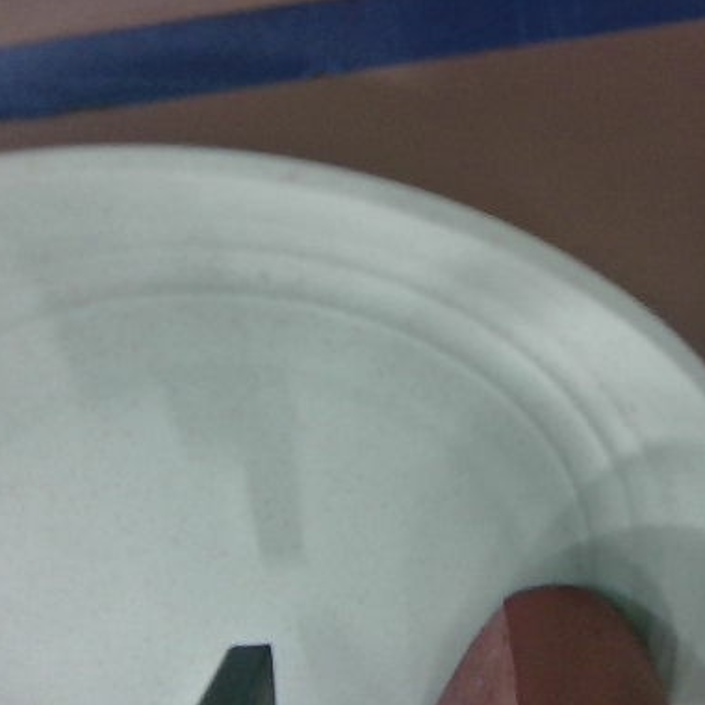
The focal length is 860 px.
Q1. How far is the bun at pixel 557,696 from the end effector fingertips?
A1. 0.7 in

